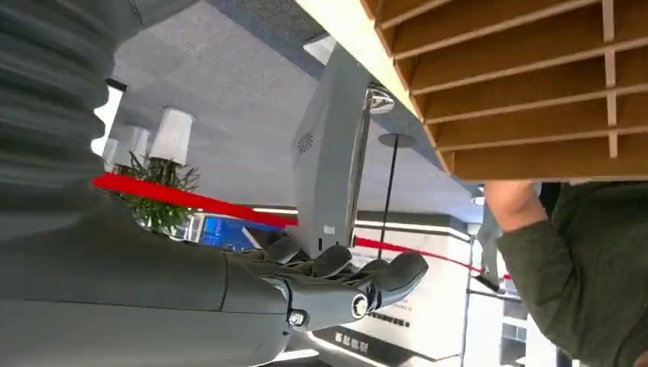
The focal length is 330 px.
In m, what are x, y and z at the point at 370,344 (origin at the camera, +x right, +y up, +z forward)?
(0.719, -2.471, 5.122)

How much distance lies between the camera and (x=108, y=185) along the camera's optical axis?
38.91 inches

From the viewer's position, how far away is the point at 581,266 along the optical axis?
65.2 cm

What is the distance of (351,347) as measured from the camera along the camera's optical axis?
530.4 cm

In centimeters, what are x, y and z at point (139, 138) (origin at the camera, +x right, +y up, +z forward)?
(-194.5, 50.0, 345.1)

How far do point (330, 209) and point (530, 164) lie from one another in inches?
43.19

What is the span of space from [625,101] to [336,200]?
1.163m

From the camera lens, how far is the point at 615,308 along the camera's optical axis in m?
0.599

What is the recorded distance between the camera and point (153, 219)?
2.575 metres

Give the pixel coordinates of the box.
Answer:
[528, 100]

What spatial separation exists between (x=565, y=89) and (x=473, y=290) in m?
5.841

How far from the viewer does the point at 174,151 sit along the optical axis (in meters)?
2.655

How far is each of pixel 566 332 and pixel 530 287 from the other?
0.328ft

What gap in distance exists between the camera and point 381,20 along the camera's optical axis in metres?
0.188

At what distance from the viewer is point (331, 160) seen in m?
1.326
